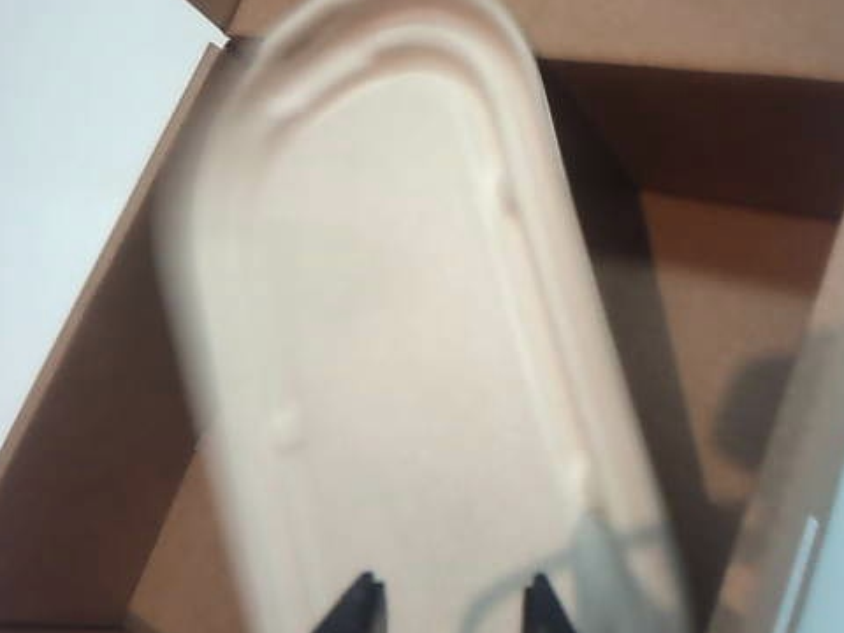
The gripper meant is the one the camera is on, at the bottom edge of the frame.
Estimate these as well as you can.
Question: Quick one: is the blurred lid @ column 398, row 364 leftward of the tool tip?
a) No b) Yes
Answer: b) Yes

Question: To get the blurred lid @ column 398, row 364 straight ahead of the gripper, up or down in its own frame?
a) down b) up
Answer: a) down

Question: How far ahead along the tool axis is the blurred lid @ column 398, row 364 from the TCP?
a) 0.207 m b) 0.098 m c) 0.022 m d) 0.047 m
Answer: b) 0.098 m

